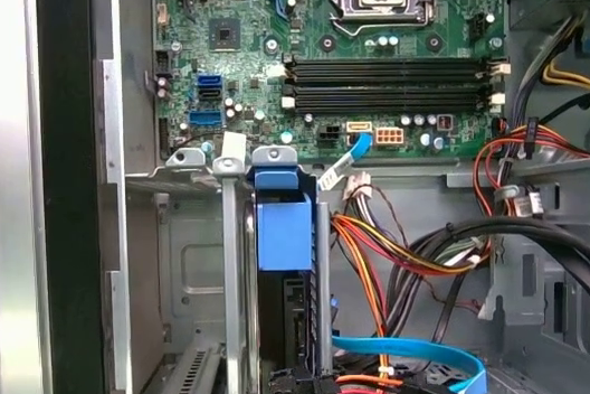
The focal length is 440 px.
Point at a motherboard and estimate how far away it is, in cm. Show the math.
Position in the image: (306, 52)
Edges: (155, 57), (502, 57)
Apparent size = 502 − 155 = 347 px
Physical size ≈ 24.3 cm
Distance = focal length × physical size / apparent size = 440 × 24.3 / 347 = 30.8 cm
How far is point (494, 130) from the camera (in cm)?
31.3
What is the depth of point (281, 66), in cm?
30.0
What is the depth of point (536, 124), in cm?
28.2
